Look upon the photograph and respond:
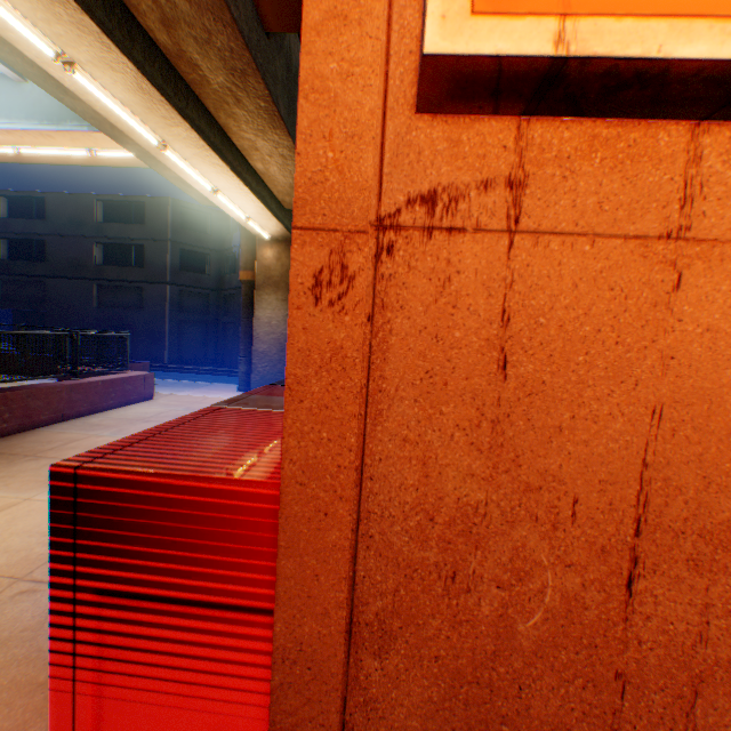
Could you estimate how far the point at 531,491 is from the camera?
0.96 metres

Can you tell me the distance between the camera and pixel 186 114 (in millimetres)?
6535

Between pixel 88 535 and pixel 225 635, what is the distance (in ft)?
1.88

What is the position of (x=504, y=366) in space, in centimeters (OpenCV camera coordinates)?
(36, 0, 94)

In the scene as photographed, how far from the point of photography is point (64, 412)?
9023mm

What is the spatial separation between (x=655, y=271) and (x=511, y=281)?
0.35 m

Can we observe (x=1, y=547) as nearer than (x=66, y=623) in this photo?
No

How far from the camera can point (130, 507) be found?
1.21 metres

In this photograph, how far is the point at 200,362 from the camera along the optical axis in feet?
93.2

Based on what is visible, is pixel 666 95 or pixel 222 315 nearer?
pixel 666 95

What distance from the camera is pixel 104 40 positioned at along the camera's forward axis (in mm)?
4793

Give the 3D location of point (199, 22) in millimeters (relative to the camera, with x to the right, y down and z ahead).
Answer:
(-2346, -4846, 5160)

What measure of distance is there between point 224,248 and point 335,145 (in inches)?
1195

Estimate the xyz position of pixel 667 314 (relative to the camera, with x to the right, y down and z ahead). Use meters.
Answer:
(0.75, -0.13, 0.91)

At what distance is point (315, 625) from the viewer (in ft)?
3.35

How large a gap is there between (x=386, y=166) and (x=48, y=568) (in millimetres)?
4989

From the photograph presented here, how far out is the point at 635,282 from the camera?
2.97 feet

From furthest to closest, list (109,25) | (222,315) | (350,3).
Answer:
(222,315), (109,25), (350,3)

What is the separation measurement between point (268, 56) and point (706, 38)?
786cm

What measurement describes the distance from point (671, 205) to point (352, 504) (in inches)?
43.2

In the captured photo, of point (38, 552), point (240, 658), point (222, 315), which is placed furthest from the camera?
point (222, 315)

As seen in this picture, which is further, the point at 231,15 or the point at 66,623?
the point at 231,15

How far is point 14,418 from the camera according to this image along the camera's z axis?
7805 mm
